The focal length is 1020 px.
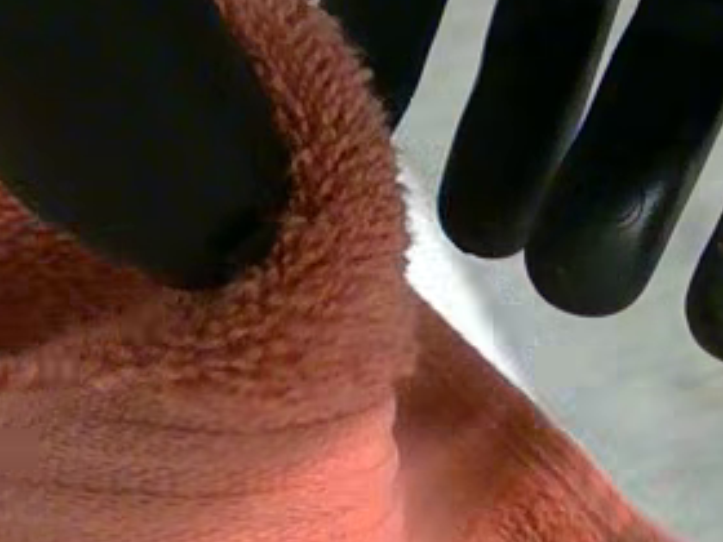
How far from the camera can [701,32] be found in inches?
4.92

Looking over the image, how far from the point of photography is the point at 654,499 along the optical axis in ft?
2.158

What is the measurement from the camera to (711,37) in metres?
0.125

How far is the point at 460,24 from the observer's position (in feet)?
2.228

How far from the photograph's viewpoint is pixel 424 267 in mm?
675

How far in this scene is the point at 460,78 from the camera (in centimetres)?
68.6
